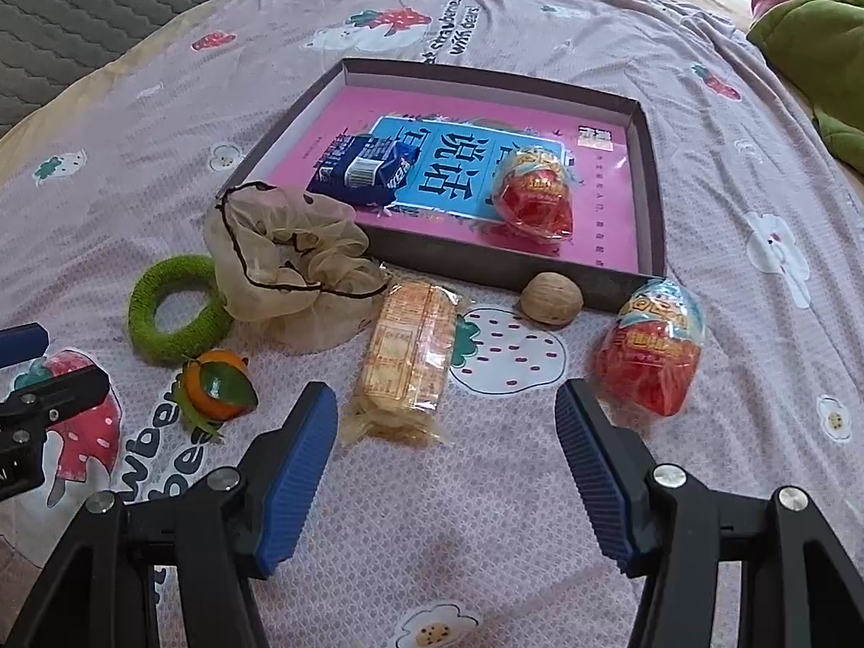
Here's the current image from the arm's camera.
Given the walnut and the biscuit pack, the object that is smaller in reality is the walnut.
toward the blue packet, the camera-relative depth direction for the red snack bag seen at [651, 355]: farther
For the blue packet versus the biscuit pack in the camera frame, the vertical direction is up.
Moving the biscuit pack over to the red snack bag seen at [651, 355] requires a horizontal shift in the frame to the right.
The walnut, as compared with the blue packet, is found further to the right in the image.
